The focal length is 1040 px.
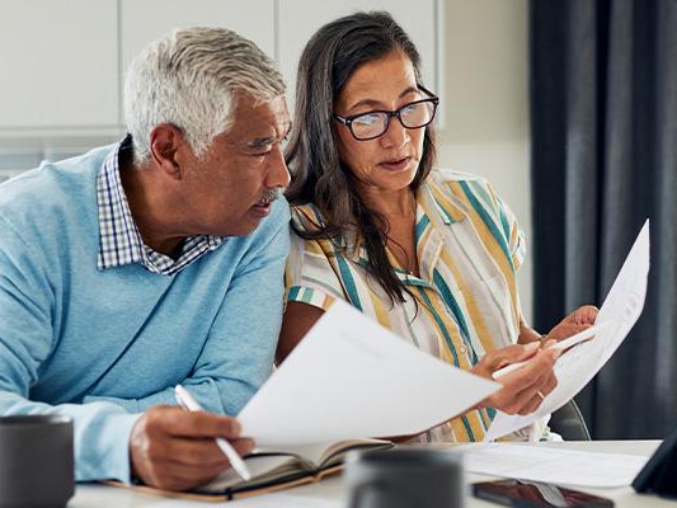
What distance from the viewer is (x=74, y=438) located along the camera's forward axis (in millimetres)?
1180

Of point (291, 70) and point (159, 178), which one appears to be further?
point (291, 70)

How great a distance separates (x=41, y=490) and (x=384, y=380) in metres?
0.36

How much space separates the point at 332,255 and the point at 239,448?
780mm

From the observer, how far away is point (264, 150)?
1531 mm

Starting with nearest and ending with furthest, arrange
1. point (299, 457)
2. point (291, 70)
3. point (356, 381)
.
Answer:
point (356, 381) → point (299, 457) → point (291, 70)

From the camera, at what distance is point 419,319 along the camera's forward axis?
188 centimetres

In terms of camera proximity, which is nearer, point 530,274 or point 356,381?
point 356,381

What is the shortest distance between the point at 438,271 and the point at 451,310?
78 mm

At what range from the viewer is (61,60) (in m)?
2.97

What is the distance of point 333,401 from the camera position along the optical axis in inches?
41.8

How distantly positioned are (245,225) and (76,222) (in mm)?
247

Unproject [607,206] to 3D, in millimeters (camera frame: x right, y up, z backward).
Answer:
(791, 140, -3072)

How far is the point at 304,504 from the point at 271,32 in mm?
2076

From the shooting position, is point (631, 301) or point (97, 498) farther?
point (631, 301)

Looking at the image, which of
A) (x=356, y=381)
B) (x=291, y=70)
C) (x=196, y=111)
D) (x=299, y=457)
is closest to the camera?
(x=356, y=381)

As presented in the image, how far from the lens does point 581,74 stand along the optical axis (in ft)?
10.1

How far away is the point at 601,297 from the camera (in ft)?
10.1

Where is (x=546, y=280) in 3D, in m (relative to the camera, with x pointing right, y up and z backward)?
(0.63, -0.08, -3.18)

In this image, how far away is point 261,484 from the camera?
1.17 meters

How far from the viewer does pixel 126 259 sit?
4.88 feet

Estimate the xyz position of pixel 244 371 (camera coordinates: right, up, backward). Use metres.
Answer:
(-0.14, -0.17, -1.52)

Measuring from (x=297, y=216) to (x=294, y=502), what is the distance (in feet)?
2.77
